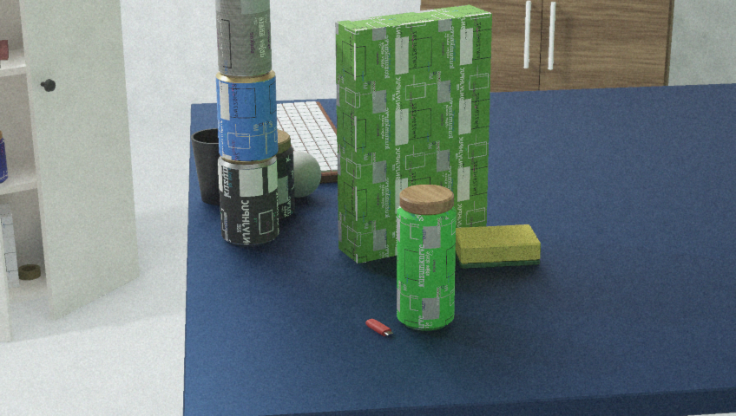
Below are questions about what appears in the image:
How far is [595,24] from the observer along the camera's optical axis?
11.110 ft

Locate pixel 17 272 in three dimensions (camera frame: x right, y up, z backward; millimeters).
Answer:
(-822, -152, -3272)

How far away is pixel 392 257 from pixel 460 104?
8.17 inches

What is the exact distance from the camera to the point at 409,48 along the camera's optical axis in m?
1.65

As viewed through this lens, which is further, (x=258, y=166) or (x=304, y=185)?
(x=304, y=185)

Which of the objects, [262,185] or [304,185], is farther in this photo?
[304,185]

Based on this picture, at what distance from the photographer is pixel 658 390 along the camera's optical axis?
4.619 feet

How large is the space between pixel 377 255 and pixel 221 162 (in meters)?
0.23

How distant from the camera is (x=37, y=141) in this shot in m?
2.99

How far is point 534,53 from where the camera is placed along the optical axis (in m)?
3.45

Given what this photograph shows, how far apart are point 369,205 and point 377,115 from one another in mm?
114

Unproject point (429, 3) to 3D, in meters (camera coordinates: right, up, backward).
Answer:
(0.152, 0.512, -3.472)

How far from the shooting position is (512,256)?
1.70 m

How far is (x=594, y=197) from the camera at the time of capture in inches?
75.80

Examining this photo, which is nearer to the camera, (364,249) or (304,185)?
(364,249)

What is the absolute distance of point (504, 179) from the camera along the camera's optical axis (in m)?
1.99

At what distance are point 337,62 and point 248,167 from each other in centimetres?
17.7
